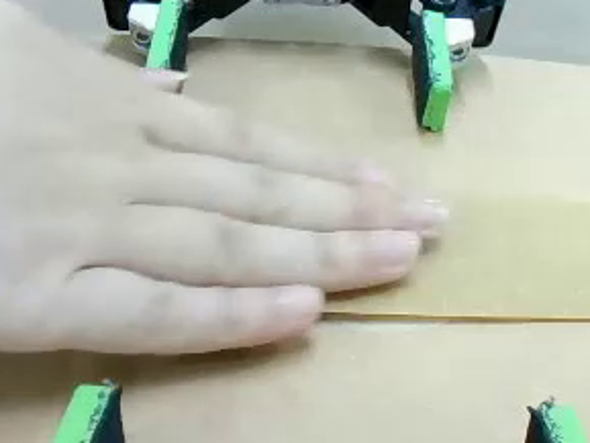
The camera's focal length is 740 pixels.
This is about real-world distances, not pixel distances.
What distance is there between pixel (274, 364) and pixel (580, 160)? Tell me briefly.

Taking depth into account, pixel (274, 364) and pixel (580, 160) are 5.4in apart.

Which is nearer to the camera, would you say: pixel (274, 364) or pixel (137, 9)? Answer in a sentence.

Comparing pixel (274, 364) with pixel (137, 9), the nearer to the camera is pixel (274, 364).

What depth does the camera see pixel (580, 160) at? Answer in a sentence.

Seen from the camera, pixel (580, 160) lies at a depth of 9.5in.

What distance separates pixel (366, 123) from the camera? Tell me briefly.

Pixel (366, 123) sits 9.8in from the camera.

How much farther away does pixel (176, 70) sit than pixel (221, 305)? Tell me briefly.

In this image, pixel (176, 70) is behind pixel (221, 305) by roughly 3.4in.

